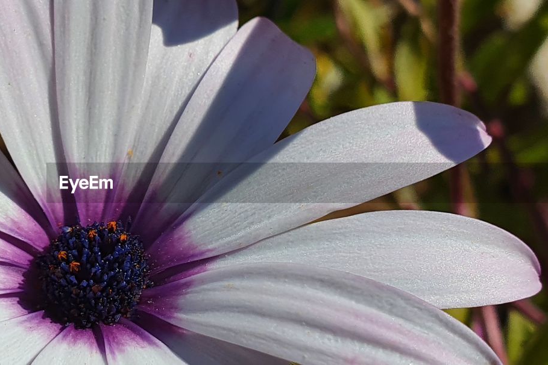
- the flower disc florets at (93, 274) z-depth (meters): 0.112
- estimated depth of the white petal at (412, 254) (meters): 0.102
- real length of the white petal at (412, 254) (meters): 0.033
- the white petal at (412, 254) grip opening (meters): 0.007
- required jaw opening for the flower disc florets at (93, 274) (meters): 0.011
